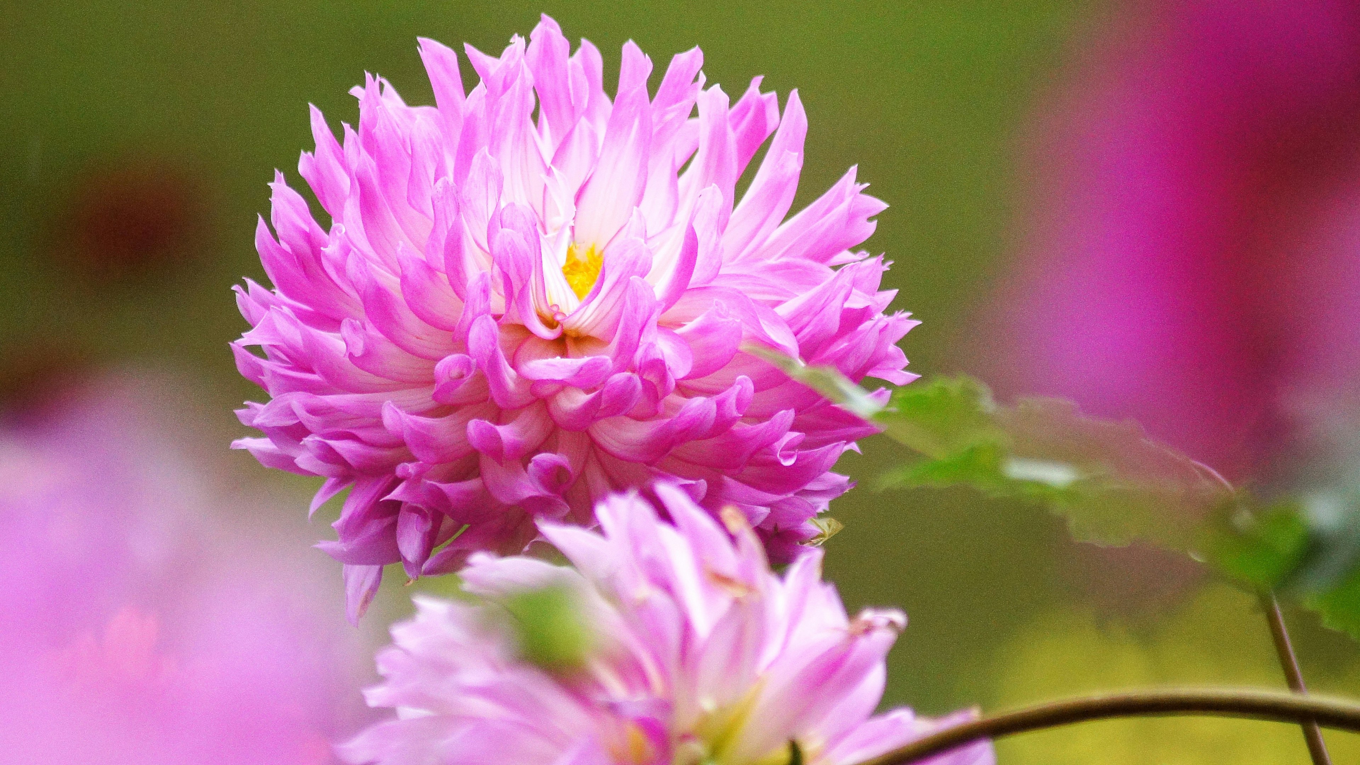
**Please tell me the depth of the green leaf at column 1052, row 462 as seen from the camera.**
29.7 centimetres

